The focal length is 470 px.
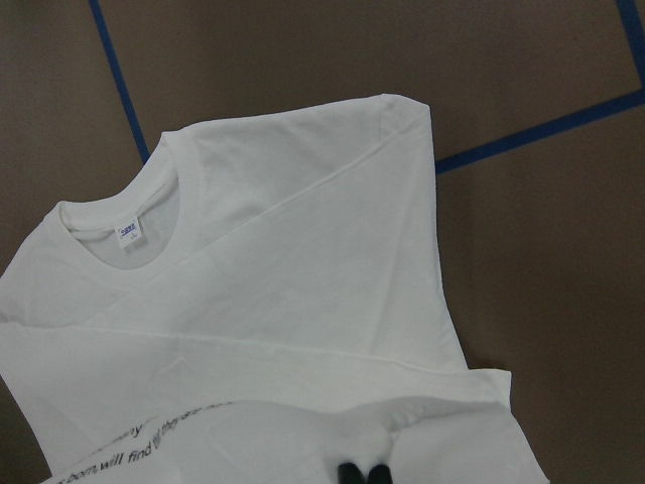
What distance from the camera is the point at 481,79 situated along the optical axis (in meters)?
0.33

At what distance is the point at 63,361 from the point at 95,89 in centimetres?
27.4

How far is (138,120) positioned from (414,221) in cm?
26.8

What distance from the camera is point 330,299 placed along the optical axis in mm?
376

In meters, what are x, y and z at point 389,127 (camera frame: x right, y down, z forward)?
(0.049, -0.084, 0.347)

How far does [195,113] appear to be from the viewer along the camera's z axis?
1.338ft

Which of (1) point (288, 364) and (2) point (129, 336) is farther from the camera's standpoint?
(2) point (129, 336)

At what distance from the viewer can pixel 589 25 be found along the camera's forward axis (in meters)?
0.31

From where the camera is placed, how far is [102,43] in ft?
1.41

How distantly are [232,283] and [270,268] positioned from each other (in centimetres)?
3.8

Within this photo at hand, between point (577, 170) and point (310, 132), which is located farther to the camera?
point (310, 132)

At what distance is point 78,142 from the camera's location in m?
0.45

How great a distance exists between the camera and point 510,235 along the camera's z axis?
33.9 centimetres

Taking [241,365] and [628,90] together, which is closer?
[628,90]

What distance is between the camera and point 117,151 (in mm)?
438

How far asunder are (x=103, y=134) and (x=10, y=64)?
13.4 centimetres

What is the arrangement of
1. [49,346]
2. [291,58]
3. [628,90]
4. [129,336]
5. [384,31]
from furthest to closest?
[49,346]
[129,336]
[291,58]
[384,31]
[628,90]

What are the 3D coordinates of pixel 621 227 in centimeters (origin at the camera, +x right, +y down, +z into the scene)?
(20.3, -0.9, 31.7)

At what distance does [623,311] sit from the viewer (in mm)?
322

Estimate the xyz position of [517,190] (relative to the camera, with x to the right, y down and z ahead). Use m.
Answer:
(0.139, -0.036, 0.334)

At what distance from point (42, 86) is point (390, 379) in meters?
0.43

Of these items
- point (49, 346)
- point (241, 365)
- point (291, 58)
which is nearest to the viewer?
point (291, 58)

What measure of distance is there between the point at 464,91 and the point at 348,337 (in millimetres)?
205
